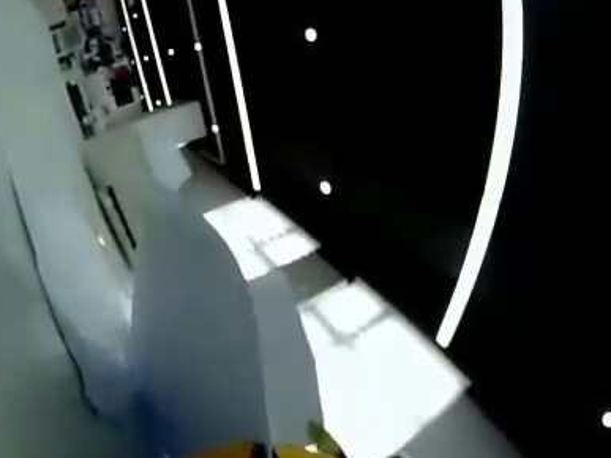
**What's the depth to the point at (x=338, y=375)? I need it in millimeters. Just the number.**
2664

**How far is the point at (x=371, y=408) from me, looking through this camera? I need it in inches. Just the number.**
93.5

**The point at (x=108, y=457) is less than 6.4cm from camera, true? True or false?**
false

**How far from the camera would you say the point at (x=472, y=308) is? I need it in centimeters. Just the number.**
255.9

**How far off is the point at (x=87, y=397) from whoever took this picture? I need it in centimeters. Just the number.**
13.9

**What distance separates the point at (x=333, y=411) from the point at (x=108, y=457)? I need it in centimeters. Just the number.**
263.8

